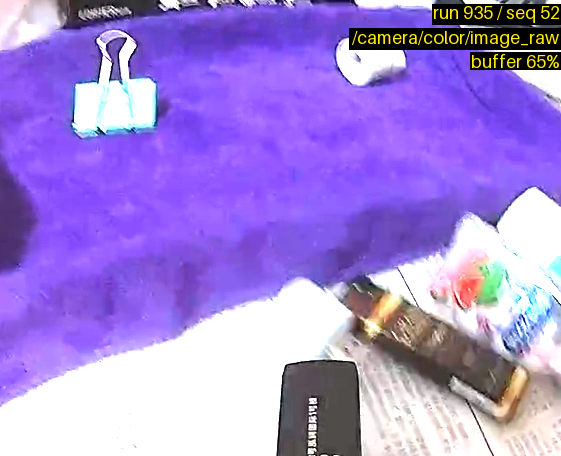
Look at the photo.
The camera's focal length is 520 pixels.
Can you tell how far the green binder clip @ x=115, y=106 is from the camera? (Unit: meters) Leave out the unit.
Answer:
0.261
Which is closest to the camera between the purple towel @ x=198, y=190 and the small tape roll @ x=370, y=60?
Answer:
purple towel
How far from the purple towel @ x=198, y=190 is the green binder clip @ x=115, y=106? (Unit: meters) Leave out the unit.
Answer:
0.077
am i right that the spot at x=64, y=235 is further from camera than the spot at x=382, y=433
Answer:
Yes
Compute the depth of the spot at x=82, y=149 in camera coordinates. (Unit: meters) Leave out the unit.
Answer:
0.250
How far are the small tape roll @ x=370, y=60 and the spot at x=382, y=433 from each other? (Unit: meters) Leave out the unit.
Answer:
0.233
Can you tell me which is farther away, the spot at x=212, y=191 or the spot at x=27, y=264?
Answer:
spot at x=212, y=191
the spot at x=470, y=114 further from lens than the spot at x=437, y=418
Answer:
Yes
